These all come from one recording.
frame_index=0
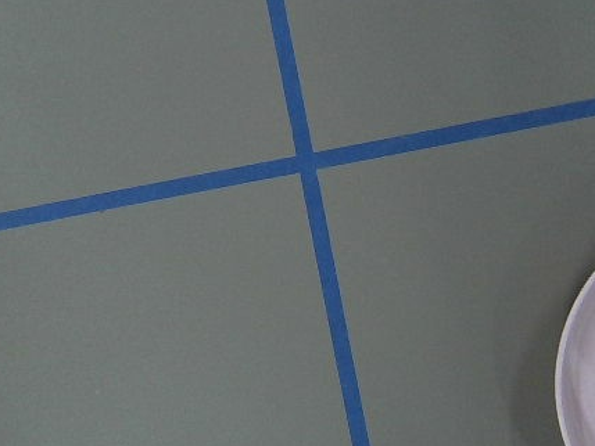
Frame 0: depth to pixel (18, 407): 0.382 meters
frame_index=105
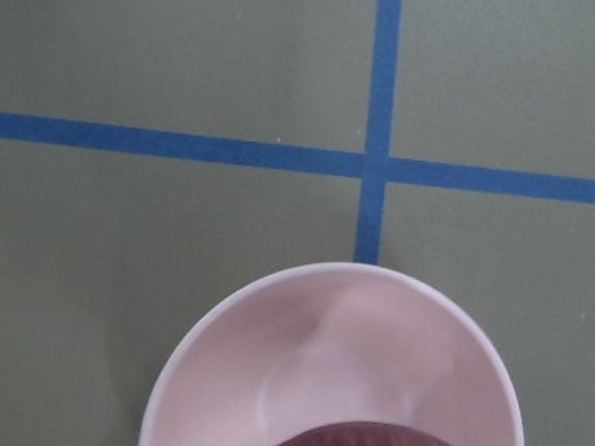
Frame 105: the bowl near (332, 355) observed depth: 0.248 meters
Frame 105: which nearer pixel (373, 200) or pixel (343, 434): pixel (343, 434)
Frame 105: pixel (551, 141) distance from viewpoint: 0.263 meters
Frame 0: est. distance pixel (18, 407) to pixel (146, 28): 0.236 meters
